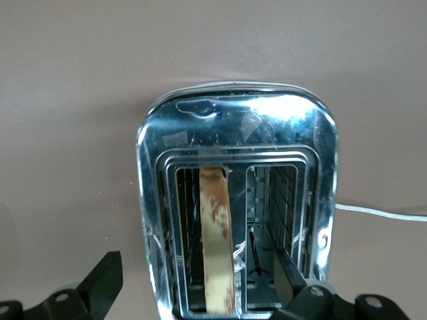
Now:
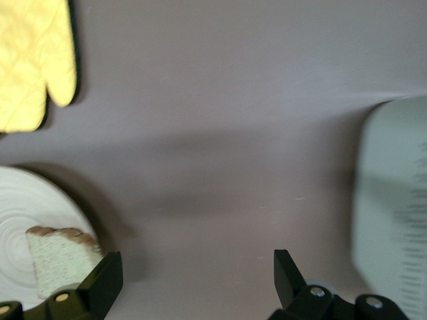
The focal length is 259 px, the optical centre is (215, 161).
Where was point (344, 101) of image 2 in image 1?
[154, 86]
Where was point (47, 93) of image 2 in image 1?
out of view
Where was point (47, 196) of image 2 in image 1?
out of view
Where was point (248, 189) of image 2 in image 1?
[81, 175]
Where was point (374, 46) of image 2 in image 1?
[174, 29]
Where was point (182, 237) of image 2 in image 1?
[29, 223]
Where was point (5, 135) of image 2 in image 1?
out of view
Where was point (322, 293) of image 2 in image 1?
on the gripper
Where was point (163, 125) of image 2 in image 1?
out of view
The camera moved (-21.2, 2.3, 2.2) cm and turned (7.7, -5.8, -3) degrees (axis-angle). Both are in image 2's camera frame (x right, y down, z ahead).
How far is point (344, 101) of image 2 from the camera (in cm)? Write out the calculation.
In image 1: (154, 86)
Lens distortion: small
Without the rotation = (154, 86) rotated by (-7.7, 5.8, 3) degrees = (185, 121)
Parallax in x = 185 - 344 = -159 px
Pixels from centre = 185 - 215 = -30 px
Depth = (focal length * move right - pixels from centre * move ahead) / parallax = (259 * (-21.2) - (-30) * 2.2) / (-159) = (-5490.8 - (-66)) / (-159) = -5424.8 / (-159) = 34.1 cm
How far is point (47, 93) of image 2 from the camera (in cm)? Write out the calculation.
In image 1: out of view, so can't triangulate
Estimated depth: about 39.0 cm
